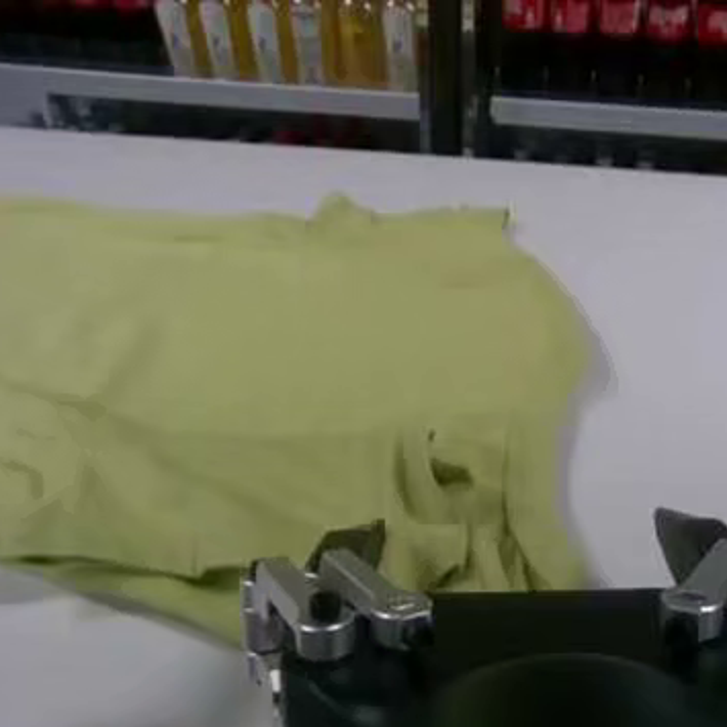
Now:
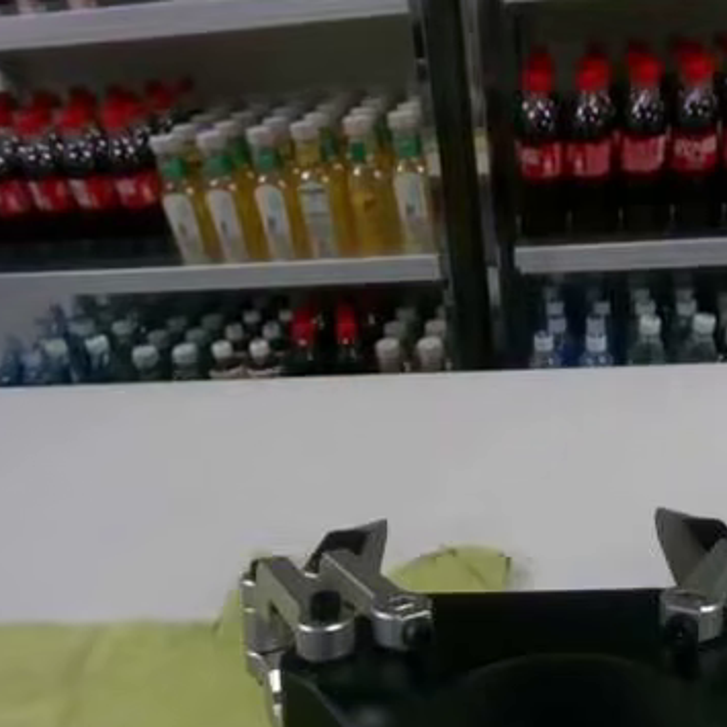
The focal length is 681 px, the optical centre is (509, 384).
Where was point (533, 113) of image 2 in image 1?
out of view
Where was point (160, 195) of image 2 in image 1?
[153, 1]
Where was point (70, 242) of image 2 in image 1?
[60, 39]
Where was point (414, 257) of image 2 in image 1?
[397, 94]
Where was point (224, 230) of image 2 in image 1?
[215, 45]
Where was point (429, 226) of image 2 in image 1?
[413, 65]
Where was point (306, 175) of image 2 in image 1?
[298, 0]
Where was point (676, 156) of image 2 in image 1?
[650, 23]
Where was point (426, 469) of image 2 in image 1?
[388, 210]
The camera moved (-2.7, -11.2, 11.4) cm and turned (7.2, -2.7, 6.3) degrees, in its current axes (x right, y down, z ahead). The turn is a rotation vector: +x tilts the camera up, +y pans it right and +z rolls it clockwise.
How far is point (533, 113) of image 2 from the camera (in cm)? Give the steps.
Same point in image 1: out of view, so can't triangulate
Depth ≈ 92.3 cm
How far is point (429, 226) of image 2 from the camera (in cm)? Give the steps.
Same point in image 1: (413, 65)
Lens distortion: small
Corrected for the turn = (413, 65) rotated by (-7.2, 2.7, -6.3) degrees = (421, 175)
Shift in y = 175 − 226 = -51 px
Pixels from centre = 175 − 384 = -209 px
Depth = (focal length × move down − pixels from centre × move ahead) ÷ shift = (681 × (-11.2) − (-209) × 11.4) ÷ (-51) = (-7627.2 − (-2382.6)) ÷ (-51) = -5244.6 ÷ (-51) = 102.8 cm
